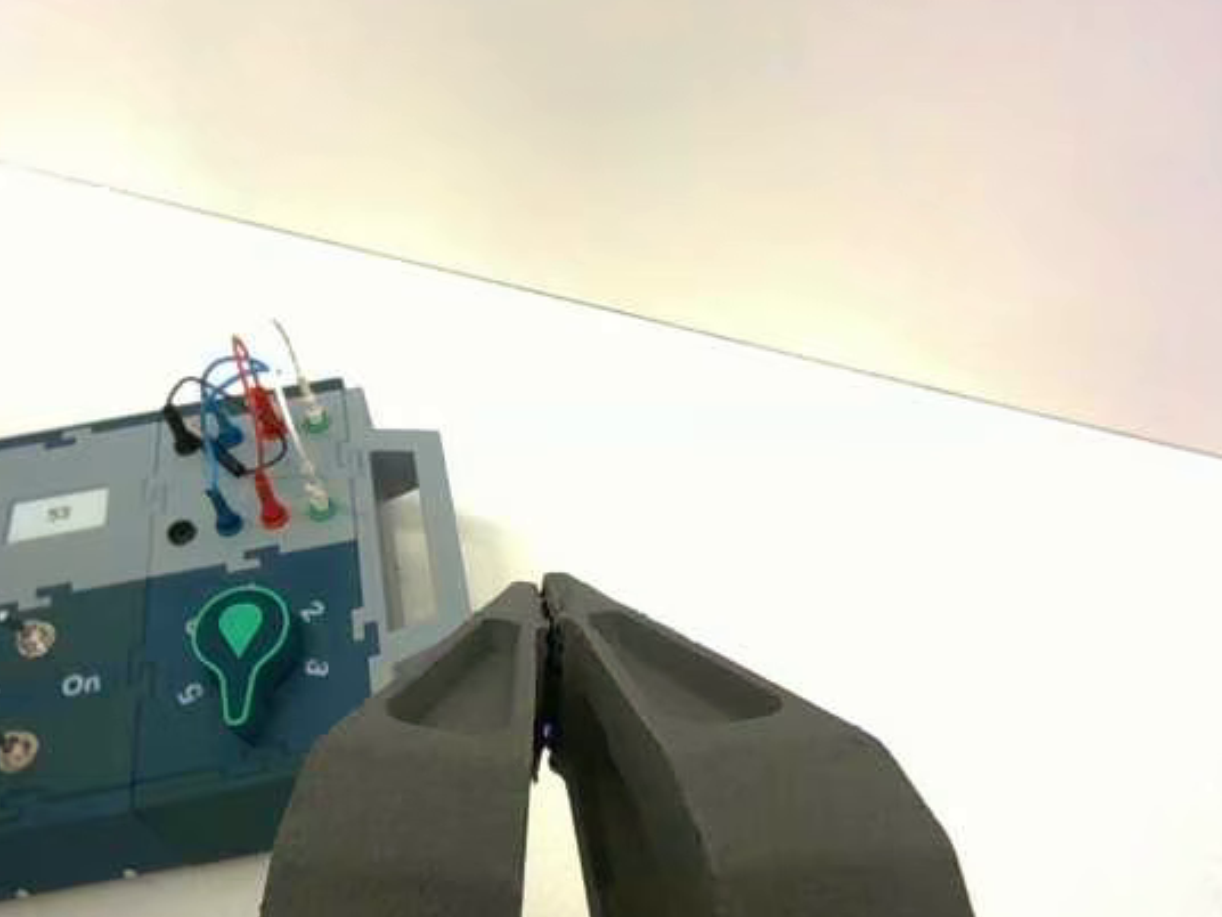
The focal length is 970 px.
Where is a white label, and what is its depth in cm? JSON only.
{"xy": [71, 512], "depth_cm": 48.2}
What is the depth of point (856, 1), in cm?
44.9
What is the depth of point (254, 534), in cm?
46.2
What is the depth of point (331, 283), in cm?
70.4
